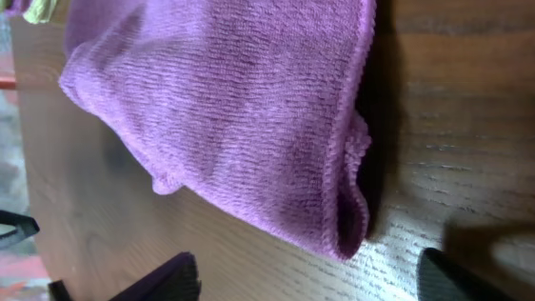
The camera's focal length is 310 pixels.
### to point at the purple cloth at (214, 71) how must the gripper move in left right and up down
3.4 centimetres left; 5.3 centimetres up.

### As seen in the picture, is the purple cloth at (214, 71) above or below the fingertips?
Above.

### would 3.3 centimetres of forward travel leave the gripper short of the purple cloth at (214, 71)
Yes.

